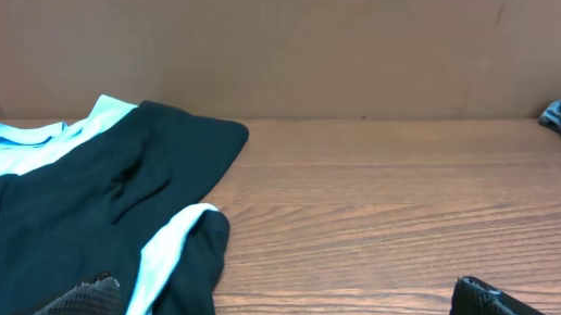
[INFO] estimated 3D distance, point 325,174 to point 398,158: 0.119 meters
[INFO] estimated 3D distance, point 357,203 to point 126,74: 0.420 meters
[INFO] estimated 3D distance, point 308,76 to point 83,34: 0.350 meters
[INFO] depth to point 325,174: 0.464 meters
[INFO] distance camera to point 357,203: 0.409 meters
